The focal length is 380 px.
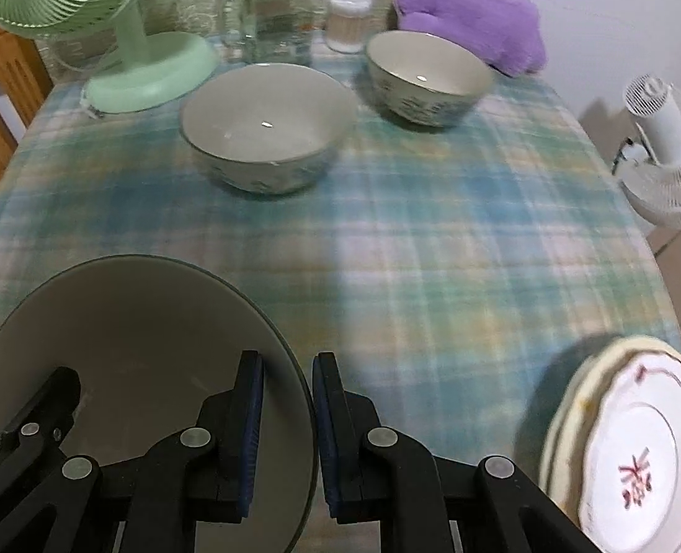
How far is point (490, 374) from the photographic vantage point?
24.4cm

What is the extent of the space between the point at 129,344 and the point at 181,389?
0.028 meters

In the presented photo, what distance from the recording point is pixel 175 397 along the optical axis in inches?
5.38

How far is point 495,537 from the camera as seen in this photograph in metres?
0.054

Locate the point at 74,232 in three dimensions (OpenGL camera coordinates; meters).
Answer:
(-0.221, 0.036, -0.263)

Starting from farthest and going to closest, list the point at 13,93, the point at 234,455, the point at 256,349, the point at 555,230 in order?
the point at 13,93 > the point at 555,230 > the point at 256,349 > the point at 234,455

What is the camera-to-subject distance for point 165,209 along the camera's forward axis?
0.283 metres

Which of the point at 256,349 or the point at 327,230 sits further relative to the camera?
the point at 327,230

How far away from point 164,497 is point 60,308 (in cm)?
10.3

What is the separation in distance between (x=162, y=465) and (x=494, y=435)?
0.220 m

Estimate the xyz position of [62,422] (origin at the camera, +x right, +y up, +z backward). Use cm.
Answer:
(-9.9, -5.5, -10.4)

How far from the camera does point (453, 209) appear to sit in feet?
1.018

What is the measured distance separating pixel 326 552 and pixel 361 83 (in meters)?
0.431

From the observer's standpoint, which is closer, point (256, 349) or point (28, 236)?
point (256, 349)

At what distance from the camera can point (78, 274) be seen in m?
0.119

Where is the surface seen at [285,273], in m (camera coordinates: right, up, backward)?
(-0.038, 0.002, -0.265)

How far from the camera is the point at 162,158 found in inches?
12.23

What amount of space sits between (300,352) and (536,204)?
25.7 cm

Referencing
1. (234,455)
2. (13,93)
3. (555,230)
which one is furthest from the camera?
(13,93)

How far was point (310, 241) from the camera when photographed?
0.918ft

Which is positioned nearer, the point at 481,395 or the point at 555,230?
the point at 481,395

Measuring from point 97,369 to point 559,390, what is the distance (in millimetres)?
288

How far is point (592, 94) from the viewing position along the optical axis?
58.7 cm
